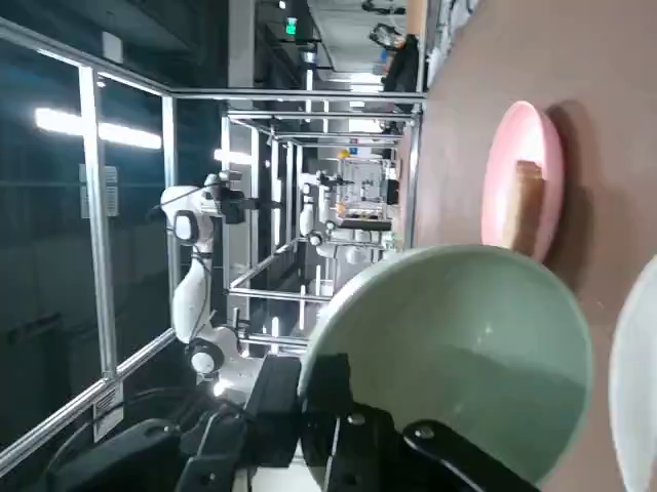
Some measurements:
1. How far away from the viewer does the surface at (35, 110) sit? Answer in a sentence.
Along the camera's viewing axis, the surface at (35, 110) is 2.94 m out.
2. How far away from the viewer does the surface at (260, 309) sit? Answer in a sentence.
Along the camera's viewing axis, the surface at (260, 309) is 6.42 m out.
3. How far away from the viewer does the surface at (596, 62) sit? Answer in a sentence.
Along the camera's viewing axis, the surface at (596, 62) is 0.31 m out.
4. How far away from the viewer does the surface at (309, 28) sit? Answer in a sentence.
Along the camera's viewing axis, the surface at (309, 28) is 5.99 m out.
5. How far away from the viewer does the surface at (20, 76) sit? Answer in a sentence.
Along the camera's viewing axis, the surface at (20, 76) is 2.82 m out.
